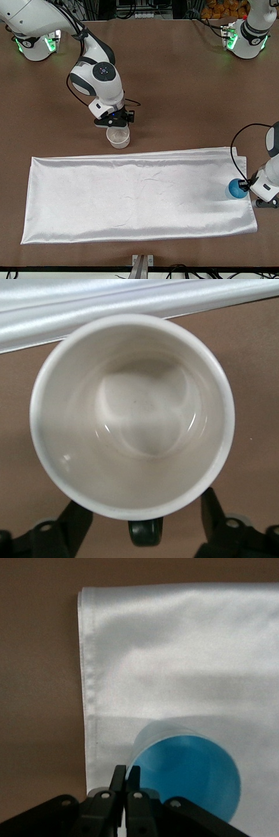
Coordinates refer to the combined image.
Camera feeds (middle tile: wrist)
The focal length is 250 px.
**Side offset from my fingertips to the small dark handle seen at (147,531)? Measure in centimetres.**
0.2 cm to the right.

